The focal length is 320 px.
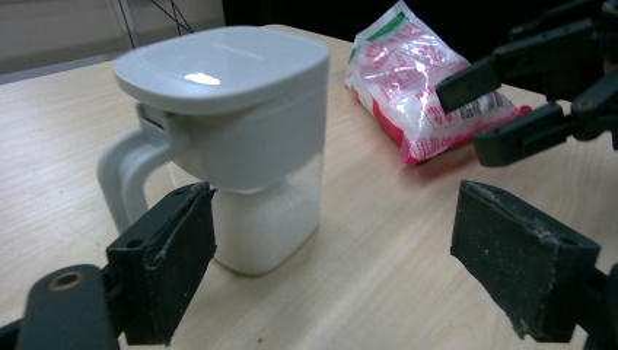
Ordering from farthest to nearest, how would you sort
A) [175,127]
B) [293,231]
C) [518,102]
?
[518,102]
[293,231]
[175,127]

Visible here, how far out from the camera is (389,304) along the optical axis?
0.17 metres

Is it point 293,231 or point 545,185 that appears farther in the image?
point 545,185

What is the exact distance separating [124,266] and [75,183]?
0.759ft

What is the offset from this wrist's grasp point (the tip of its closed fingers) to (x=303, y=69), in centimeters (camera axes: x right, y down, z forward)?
(-1.2, -5.0, 1.2)

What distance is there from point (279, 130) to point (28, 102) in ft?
1.25

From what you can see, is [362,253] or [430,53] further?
[430,53]

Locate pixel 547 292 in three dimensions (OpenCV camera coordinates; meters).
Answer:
(0.048, 0.024, 0.063)

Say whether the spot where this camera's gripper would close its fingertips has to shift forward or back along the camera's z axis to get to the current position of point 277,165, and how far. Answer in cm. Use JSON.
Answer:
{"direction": "forward", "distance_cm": 2.4}

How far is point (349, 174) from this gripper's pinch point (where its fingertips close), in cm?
14.6

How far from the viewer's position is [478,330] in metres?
0.16

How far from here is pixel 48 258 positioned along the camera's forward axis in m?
0.19

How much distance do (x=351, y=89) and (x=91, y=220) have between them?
283mm

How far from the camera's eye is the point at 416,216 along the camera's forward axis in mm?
222

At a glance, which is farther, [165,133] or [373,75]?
[373,75]

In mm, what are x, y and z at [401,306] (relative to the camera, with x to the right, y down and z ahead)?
(49, 71, 169)

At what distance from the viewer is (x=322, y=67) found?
137 millimetres

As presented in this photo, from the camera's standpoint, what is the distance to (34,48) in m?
1.33

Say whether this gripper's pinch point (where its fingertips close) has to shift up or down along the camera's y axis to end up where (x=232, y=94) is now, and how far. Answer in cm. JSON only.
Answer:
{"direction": "up", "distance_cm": 3.5}

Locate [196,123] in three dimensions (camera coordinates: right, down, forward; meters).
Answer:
(-0.042, -0.019, 0.119)

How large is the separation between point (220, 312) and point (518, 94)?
0.42 meters

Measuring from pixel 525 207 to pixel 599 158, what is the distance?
30.5 centimetres

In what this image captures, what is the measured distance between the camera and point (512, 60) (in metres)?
0.20

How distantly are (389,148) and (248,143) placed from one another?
0.19 m

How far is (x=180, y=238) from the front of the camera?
7.5 cm

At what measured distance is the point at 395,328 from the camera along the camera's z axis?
0.16 m

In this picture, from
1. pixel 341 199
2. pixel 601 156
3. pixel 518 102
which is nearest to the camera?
pixel 341 199
